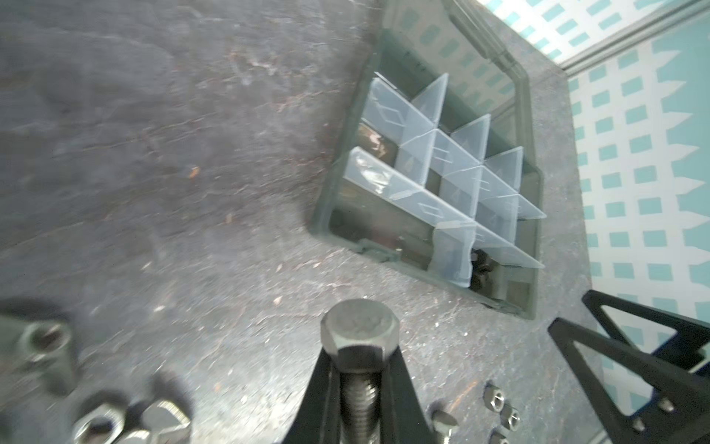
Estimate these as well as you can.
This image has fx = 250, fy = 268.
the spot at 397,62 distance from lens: 26.1 cm
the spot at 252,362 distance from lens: 19.0 cm
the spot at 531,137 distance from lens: 39.8 cm
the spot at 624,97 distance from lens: 53.6 cm
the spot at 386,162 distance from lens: 27.5 cm
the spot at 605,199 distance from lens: 55.3 cm
